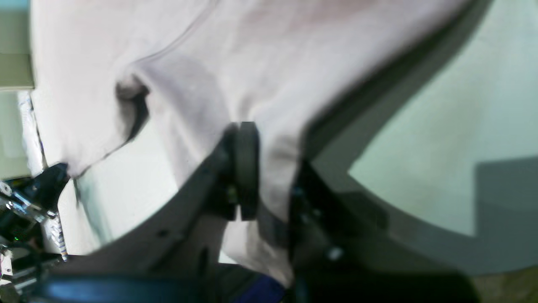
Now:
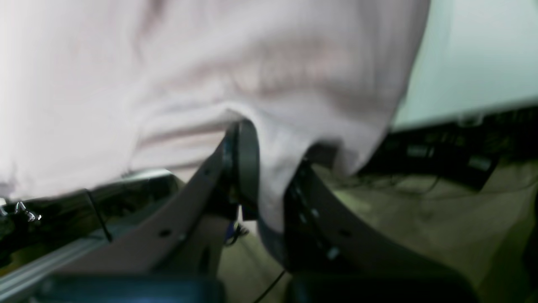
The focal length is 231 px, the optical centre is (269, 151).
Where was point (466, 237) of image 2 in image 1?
out of view
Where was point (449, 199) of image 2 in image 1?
out of view
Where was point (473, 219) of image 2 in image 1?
out of view
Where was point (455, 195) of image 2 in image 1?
out of view
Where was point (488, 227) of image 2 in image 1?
out of view
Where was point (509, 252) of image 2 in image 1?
out of view
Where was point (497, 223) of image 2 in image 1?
out of view
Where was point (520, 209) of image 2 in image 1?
out of view
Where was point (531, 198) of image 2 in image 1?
out of view
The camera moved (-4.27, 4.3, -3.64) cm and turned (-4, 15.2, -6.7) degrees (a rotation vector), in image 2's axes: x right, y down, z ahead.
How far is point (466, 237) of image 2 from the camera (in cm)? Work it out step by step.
Match in image 1: out of view, so can't triangulate
Estimated depth ~ 74.9 cm
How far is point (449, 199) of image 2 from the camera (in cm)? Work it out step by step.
Match in image 1: out of view, so can't triangulate
Estimated depth ~ 74.9 cm
